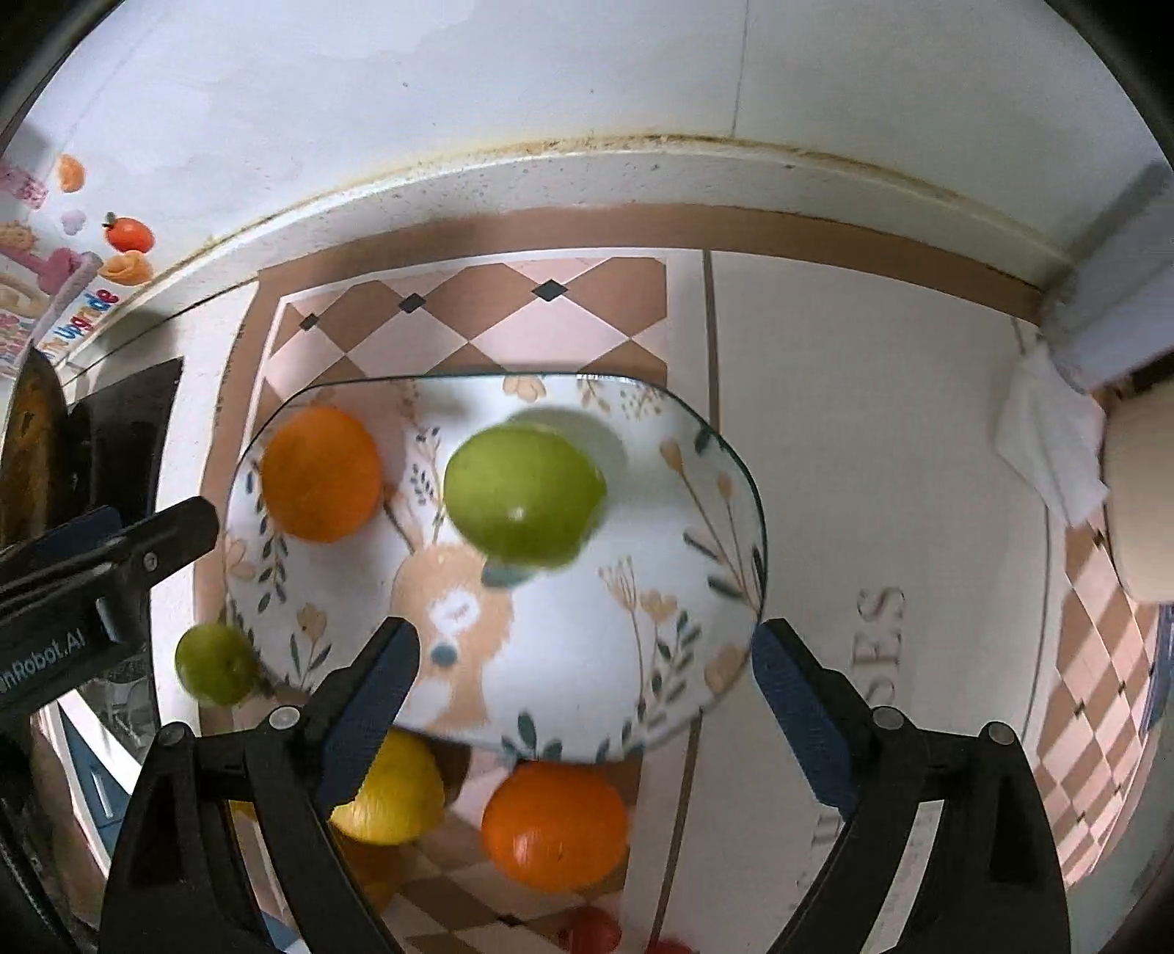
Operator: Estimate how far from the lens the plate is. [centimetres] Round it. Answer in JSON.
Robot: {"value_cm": 18}
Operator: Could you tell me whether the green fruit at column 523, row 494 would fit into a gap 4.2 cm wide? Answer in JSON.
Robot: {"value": false}
